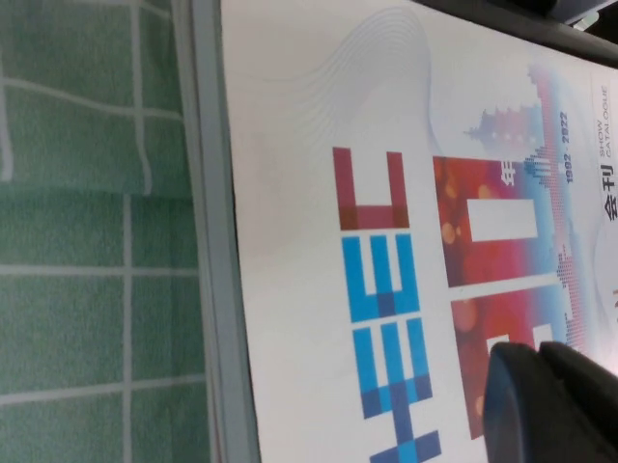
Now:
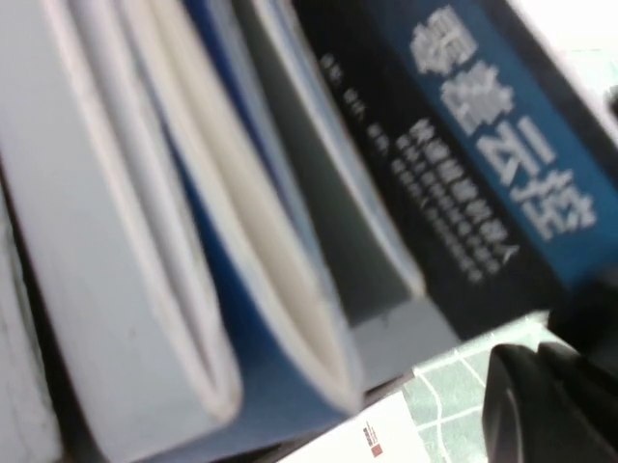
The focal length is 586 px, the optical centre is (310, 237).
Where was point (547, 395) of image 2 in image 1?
on the gripper
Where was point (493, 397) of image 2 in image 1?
on the gripper
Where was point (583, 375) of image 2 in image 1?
on the gripper
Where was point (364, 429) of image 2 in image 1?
out of view
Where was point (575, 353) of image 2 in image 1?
on the gripper
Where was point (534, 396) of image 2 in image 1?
on the gripper
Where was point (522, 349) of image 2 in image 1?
on the gripper
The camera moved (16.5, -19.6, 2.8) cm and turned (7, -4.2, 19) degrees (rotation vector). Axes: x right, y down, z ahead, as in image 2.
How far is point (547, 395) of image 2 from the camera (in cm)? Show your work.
Same point in image 1: it moves with the camera, so can't triangulate
Estimated depth ≈ 9.2 cm
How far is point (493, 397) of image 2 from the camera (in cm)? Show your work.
Same point in image 1: it moves with the camera, so can't triangulate
Estimated depth ≈ 11.1 cm
